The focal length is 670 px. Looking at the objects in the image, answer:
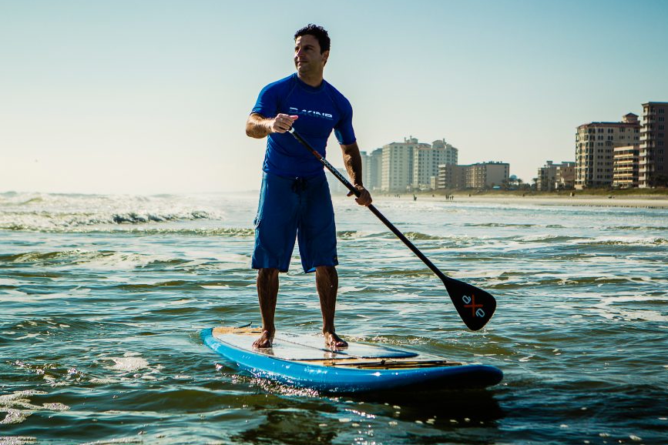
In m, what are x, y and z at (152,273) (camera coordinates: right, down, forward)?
(-2.66, 0.75, 9.94)

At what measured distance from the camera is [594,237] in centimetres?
1874

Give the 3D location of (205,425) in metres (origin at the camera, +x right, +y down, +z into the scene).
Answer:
(-0.64, 1.01, 3.37)

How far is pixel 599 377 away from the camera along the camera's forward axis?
417 cm

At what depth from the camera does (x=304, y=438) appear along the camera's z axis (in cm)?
319

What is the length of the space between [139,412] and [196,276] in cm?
626

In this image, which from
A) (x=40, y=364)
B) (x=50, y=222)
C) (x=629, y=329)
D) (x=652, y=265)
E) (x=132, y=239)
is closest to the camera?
(x=40, y=364)

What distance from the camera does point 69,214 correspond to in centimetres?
2857

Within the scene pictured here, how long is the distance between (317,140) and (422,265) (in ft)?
22.3

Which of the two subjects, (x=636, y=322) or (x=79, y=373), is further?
(x=636, y=322)

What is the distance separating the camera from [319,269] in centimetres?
483

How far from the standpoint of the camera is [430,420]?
11.4 ft

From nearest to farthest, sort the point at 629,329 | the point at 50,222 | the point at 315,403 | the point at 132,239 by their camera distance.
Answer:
the point at 315,403 → the point at 629,329 → the point at 132,239 → the point at 50,222

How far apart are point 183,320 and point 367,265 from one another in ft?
18.2

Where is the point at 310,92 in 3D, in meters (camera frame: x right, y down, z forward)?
(-0.17, -0.93, 4.75)

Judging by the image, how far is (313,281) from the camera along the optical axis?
9383 millimetres

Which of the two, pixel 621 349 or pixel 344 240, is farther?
pixel 344 240

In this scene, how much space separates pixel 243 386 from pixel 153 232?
1711cm

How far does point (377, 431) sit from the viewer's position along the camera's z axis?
3.31 meters

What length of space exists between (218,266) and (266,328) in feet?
21.1

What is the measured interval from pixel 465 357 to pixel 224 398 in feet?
6.05

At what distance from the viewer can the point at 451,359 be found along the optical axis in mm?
4688
